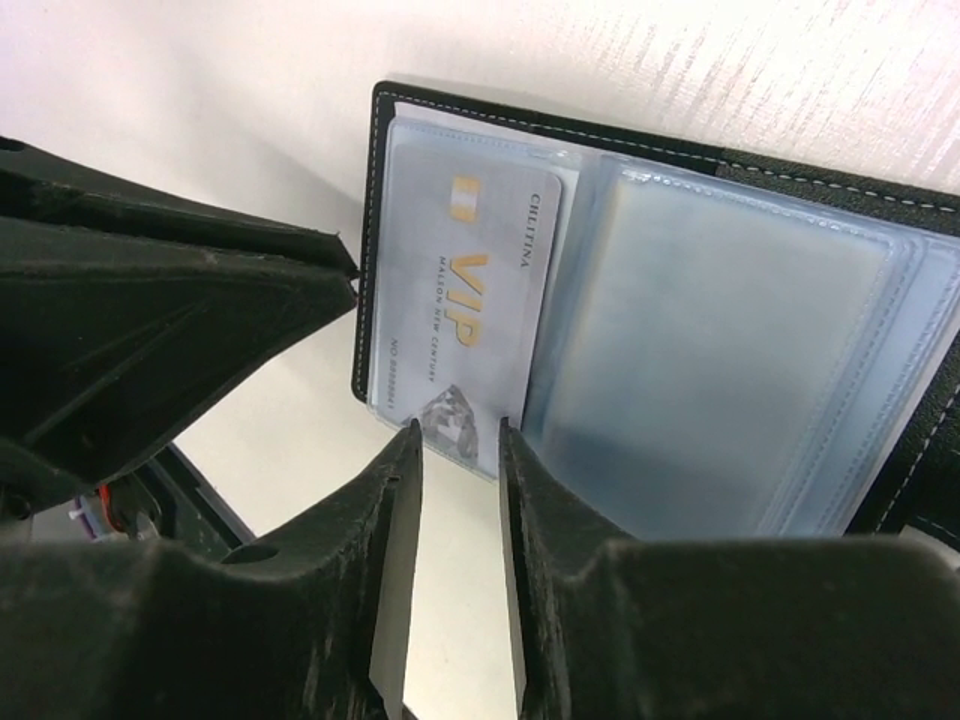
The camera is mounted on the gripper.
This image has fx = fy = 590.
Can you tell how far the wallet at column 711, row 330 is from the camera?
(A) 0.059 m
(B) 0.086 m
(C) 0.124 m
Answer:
(C)
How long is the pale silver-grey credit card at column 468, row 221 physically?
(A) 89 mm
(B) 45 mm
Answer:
(A)
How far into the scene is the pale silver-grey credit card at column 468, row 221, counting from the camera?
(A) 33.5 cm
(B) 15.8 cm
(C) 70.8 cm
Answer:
(B)
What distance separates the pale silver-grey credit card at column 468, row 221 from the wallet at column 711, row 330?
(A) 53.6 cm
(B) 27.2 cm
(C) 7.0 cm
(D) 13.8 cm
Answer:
(C)
